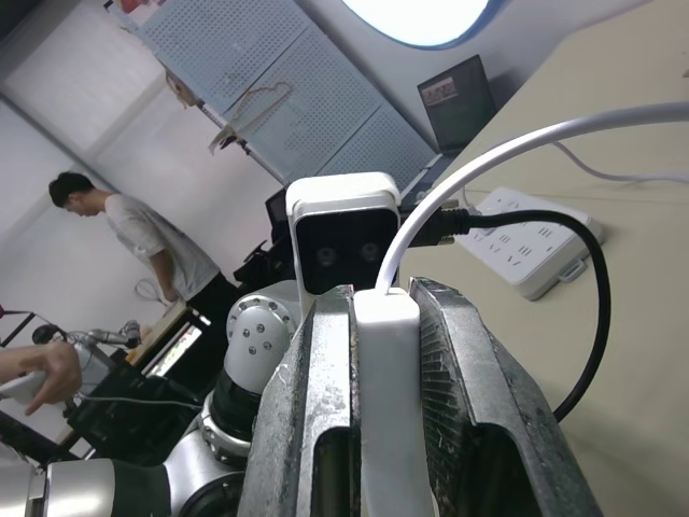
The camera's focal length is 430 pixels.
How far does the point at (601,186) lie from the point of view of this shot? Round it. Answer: About 0.41 metres
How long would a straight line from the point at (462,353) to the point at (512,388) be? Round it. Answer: About 0.01 metres
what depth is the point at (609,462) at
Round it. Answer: About 0.24 metres
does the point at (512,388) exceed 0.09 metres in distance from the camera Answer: No
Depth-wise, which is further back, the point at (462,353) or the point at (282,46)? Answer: The point at (282,46)
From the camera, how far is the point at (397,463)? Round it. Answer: About 0.09 metres
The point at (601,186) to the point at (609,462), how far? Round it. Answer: About 0.27 metres
